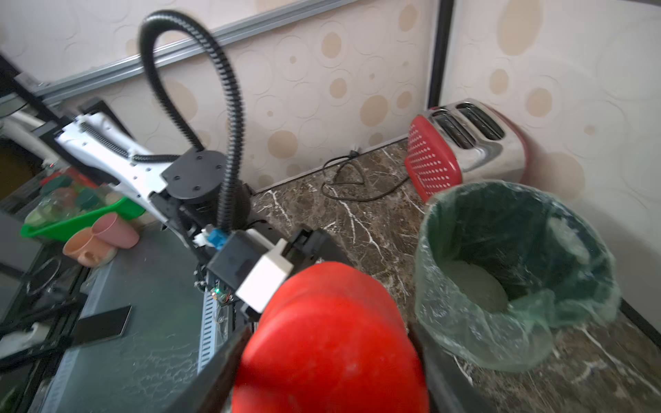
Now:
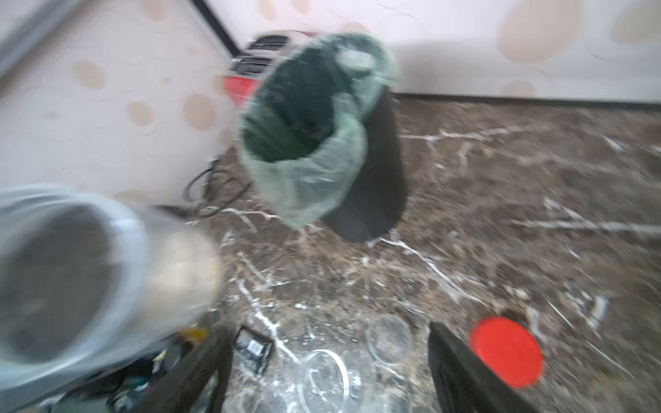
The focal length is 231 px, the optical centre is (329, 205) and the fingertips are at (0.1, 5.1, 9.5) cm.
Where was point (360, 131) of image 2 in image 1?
[547, 336]
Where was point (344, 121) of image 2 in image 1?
[533, 311]
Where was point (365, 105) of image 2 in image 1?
[562, 322]
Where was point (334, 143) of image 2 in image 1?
[514, 325]
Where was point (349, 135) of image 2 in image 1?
[531, 331]
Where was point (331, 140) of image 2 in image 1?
[512, 319]
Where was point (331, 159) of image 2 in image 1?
[507, 340]
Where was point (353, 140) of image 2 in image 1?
[533, 340]
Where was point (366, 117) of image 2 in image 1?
[555, 327]
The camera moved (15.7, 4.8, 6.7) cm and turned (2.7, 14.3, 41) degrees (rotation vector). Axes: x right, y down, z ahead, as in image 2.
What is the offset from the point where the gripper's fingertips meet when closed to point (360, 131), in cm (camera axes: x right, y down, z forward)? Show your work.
Match in image 1: (547, 336)
Lens distortion: small
Without the rotation = (547, 336) rotated by (-2.7, -14.3, -41) degrees = (489, 195)
Parallax in x = 489 − 360 = 129 px
Pixels from centre = 489 − 329 = 160 px
Depth = (focal length × move right − pixels from centre × move ahead) / parallax = (231 × 15.7 − 160 × 6.7) / 129 = (3626.7 − 1072) / 129 = 2554.7 / 129 = 19.8 cm
Right of the camera ≈ 2.7 cm
Down from the camera ≈ -5.9 cm
Offset = (right, down, depth) − fingertips = (2.7, -5.9, 19.8) − (0.1, 5.1, 9.5) = (2.6, -11.0, 10.3) cm
Is that point where the fingertips would close? no
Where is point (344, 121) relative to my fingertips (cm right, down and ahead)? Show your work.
Match in image 1: (533, 311)
Lens distortion: small
Without the rotation = (533, 311) rotated by (-2.7, -14.3, -41) degrees = (469, 187)
Parallax in x = 469 − 344 = 125 px
Pixels from centre = 469 − 329 = 140 px
Depth = (focal length × move right − pixels from centre × move ahead) / parallax = (231 × 15.7 − 140 × 6.7) / 125 = (3626.7 − 938) / 125 = 2688.7 / 125 = 21.5 cm
Right of the camera ≈ 1.4 cm
Down from the camera ≈ -7.3 cm
Offset = (right, down, depth) − fingertips = (1.4, -7.3, 21.5) − (0.1, 5.1, 9.5) = (1.3, -12.4, 12.0) cm
Is that point where the fingertips would close? no
